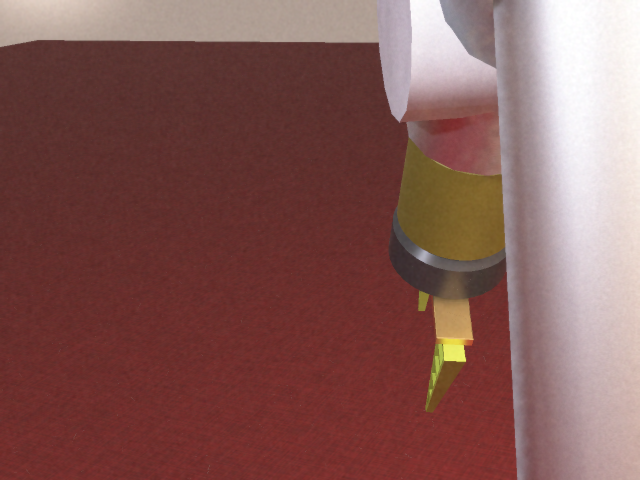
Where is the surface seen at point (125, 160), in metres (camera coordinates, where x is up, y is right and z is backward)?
(0.221, -0.541, -2.772)

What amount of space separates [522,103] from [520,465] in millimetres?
109

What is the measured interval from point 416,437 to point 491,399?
0.140 m

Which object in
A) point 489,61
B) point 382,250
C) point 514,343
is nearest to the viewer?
point 514,343

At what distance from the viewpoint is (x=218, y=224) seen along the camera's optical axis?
7.003 feet

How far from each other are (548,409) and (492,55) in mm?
183

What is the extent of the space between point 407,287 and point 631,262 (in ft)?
4.782

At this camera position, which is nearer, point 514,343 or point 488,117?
point 514,343

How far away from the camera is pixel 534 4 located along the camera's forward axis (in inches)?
10.55

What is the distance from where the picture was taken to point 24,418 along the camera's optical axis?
52.21 inches

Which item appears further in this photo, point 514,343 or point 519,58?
point 514,343

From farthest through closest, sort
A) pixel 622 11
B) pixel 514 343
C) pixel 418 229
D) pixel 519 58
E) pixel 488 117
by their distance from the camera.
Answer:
pixel 418 229, pixel 488 117, pixel 514 343, pixel 519 58, pixel 622 11

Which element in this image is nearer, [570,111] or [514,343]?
[570,111]

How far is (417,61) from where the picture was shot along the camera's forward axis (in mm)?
426

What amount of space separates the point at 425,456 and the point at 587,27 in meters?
0.974

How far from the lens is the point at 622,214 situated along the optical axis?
26.1 cm

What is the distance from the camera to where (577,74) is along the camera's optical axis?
0.857ft

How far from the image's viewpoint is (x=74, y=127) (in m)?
3.279

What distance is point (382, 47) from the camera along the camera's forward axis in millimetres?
501

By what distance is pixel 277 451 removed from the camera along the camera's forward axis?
120.9 cm

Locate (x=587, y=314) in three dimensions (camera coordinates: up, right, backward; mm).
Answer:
(-20, 72, -268)

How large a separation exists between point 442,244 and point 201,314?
3.767ft

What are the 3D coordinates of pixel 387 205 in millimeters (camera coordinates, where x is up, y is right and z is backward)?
(76, 149, -2205)
